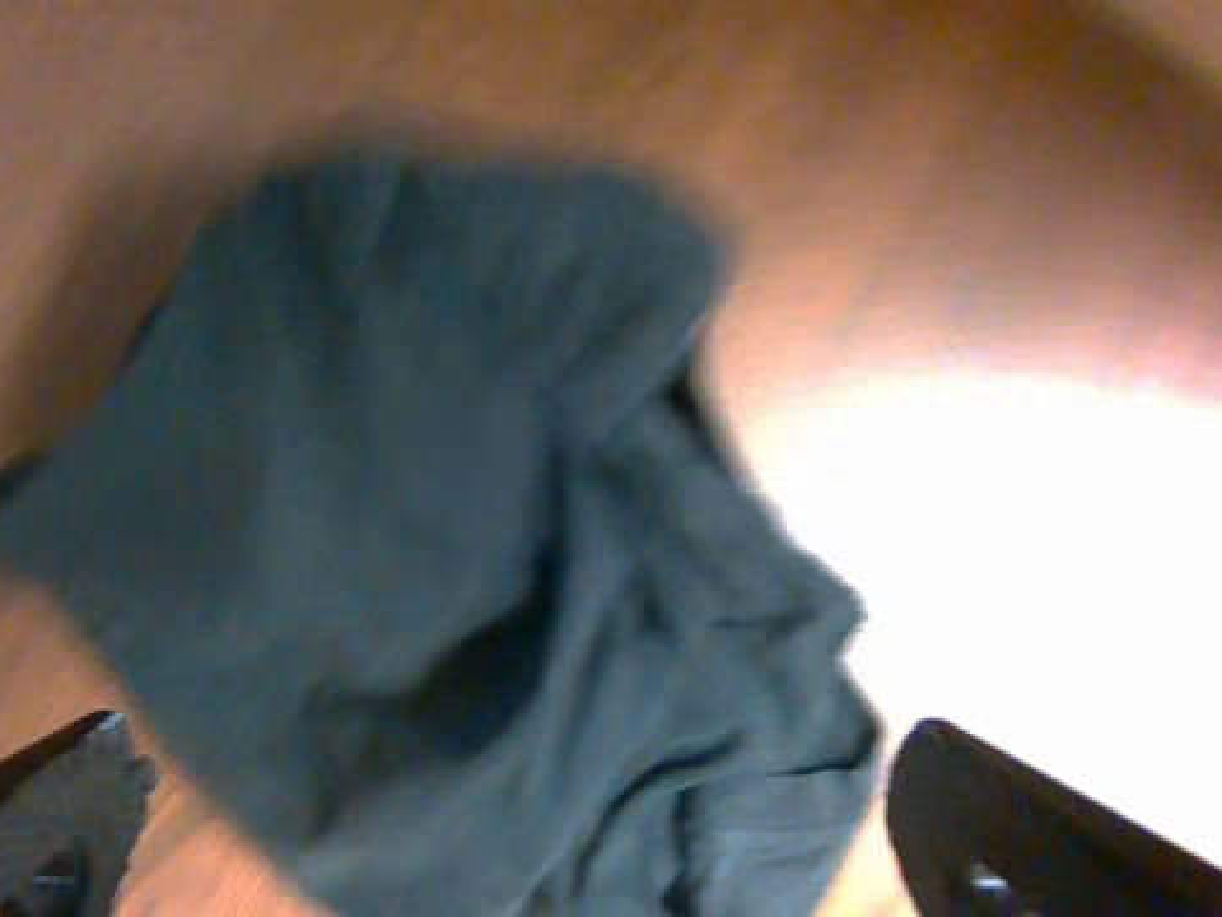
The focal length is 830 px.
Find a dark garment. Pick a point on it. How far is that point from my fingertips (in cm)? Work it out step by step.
Where the fingertips would meet: at (512, 759), depth ~ 9.5 cm
Dark garment: at (462, 622), depth ~ 24.8 cm
Forward = object depth - fingertip depth = 24.8 - 9.5 = 15.3 cm
Right of the fingertips ~ -1.6 cm
Down from the fingertips ~ 1.5 cm
Straight-line distance = sqrt(forward**2 + right**2 + down**2) = sqrt(15.3**2 + (-1.6)**2 + 1.5**2) = 15.5 cm
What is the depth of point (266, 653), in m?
0.27
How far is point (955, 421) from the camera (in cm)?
31.1
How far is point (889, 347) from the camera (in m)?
0.31
